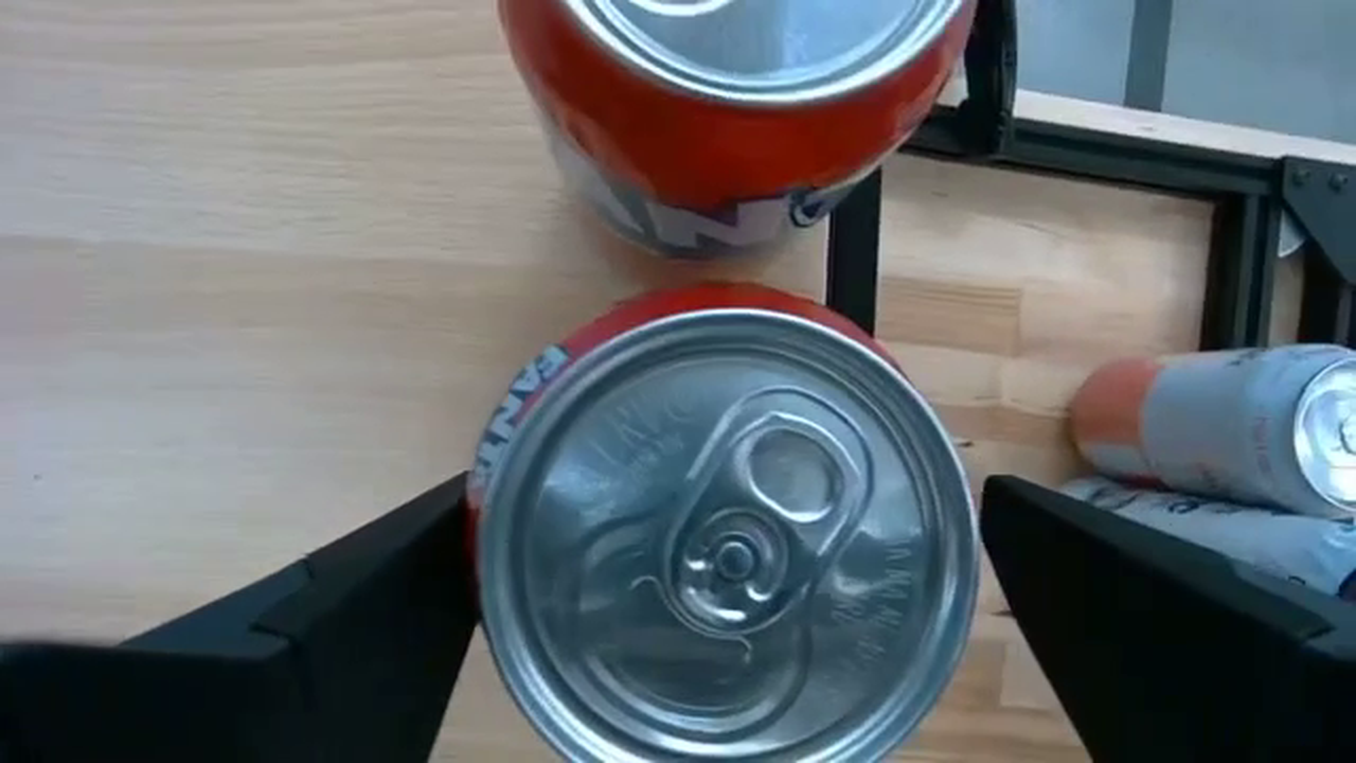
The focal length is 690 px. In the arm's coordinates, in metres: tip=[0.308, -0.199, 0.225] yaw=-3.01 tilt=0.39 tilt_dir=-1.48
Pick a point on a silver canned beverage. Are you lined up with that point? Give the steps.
Silver canned beverage: pixel (1225, 424)
Where the gripper would land: (758, 498)
Gap right in the image ~ 0.193 m
Gap up in the image ~ 0.008 m
Image right, in the arm's axes = (cos(yaw), sin(yaw)) = (cos(-3.01), sin(-3.01)) = (-0.991, -0.131)
Image up, in the arm's axes = (-sin(yaw), cos(yaw)) = (0.131, -0.991)
Move = gap right * image right + gap up * image up = 0.193 * (-0.991, -0.131) + 0.008 * (0.131, -0.991) = (-0.190, -0.033) m
New position = tip + move = (0.308, -0.199) + (-0.190, -0.033) = (0.118, -0.232) m
Length of the move = sqrt((-0.190)**2 + (-0.033)**2) = 0.193 m
Lined up (within 0.02 m)? 0.193 >= 0.02, so no
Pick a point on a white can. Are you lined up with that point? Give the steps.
White can: pixel (1297, 547)
Where the gripper would land: (758, 498)
Gap right in the image ~ 0.185 m
Gap up in the image ~ -0.030 m
Image right, in the arm's axes = (cos(yaw), sin(yaw)) = (cos(-3.01), sin(-3.01)) = (-0.991, -0.131)
Image up, in the arm's axes = (-sin(yaw), cos(yaw)) = (0.131, -0.991)
Move = gap right * image right + gap up * image up = 0.185 * (-0.991, -0.131) + (-0.030) * (0.131, -0.991) = (-0.187, 0.005) m
New position = tip + move = (0.308, -0.199) + (-0.187, 0.005) = (0.121, -0.194) m
Length of the move = sqrt((-0.187)**2 + 0.005**2) = 0.187 m
Lined up (within 0.02 m)? 0.187 >= 0.02, so no
